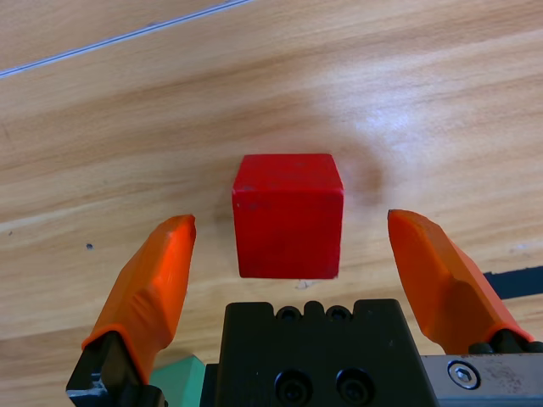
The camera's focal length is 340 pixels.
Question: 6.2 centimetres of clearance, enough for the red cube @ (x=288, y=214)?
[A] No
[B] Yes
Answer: B

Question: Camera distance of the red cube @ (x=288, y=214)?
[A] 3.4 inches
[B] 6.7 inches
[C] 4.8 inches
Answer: C

